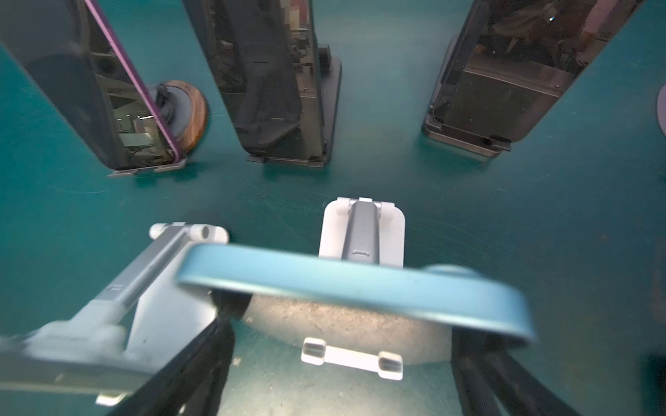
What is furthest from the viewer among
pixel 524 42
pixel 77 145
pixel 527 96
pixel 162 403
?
pixel 77 145

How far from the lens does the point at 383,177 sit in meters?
0.210

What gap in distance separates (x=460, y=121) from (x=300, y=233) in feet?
0.523

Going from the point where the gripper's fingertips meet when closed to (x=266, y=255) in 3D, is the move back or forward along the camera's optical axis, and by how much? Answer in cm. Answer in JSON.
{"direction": "back", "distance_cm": 4.1}

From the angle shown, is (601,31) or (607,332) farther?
(607,332)

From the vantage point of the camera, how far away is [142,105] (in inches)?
7.27

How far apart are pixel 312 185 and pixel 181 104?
16.5 cm

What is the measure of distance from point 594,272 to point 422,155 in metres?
0.148

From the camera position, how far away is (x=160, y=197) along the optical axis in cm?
22.6

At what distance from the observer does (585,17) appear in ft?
0.406

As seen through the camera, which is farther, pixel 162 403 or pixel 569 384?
pixel 569 384

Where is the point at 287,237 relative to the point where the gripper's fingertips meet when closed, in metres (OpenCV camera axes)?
(-0.039, -0.022, 0.107)

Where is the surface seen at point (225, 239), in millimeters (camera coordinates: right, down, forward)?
(-89, 30, 198)

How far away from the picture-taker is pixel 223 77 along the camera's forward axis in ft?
0.506

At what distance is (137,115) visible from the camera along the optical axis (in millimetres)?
190

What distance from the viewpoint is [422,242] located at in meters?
0.190

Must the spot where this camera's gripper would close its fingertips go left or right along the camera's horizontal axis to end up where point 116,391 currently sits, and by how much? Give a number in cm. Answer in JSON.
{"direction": "left", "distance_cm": 9.9}

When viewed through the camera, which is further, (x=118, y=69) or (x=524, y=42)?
(x=118, y=69)

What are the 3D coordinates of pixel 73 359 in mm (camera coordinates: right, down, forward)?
(-101, 58, 91)

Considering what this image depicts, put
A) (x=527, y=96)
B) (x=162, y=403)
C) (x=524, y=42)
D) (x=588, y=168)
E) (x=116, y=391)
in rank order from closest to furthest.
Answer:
1. (x=162, y=403)
2. (x=116, y=391)
3. (x=524, y=42)
4. (x=527, y=96)
5. (x=588, y=168)

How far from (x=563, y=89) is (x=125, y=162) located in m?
0.350

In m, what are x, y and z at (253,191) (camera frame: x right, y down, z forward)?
(-0.073, -0.008, 0.218)

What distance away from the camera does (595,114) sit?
0.681 ft

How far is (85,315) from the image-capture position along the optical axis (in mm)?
123

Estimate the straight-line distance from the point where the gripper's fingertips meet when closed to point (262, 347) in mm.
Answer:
113

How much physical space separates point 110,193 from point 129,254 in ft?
0.219

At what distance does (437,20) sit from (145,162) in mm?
331
